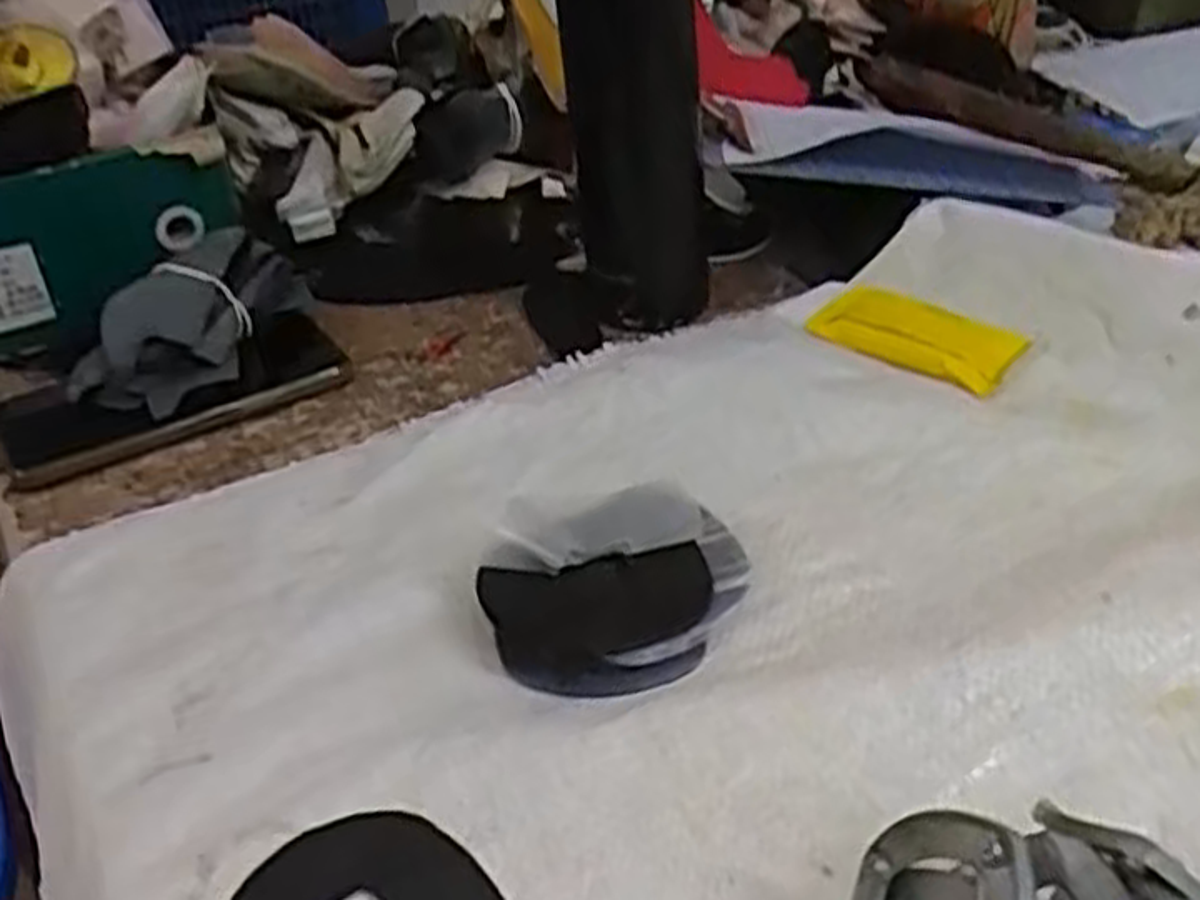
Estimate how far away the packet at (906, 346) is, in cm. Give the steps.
Endpoints: (828, 301), (1010, 367)
Real span ≈ 9.5 cm
Apparent span = √((1010 - 828)² + (367 - 301)²) = 194 px
Focal length ≈ 1180 px
Distance from the camera = focal length · real span / apparent span = 1180 · 9.5 / 194 = 57.8 cm
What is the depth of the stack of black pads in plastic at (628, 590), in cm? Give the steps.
Endpoints: (475, 590), (746, 590)
Real span ≈ 9.9 cm
Apparent span = 746 - 475 = 271 px
Distance from the camera = focal length · real span / apparent span = 1180 · 9.9 / 271 = 43.1 cm
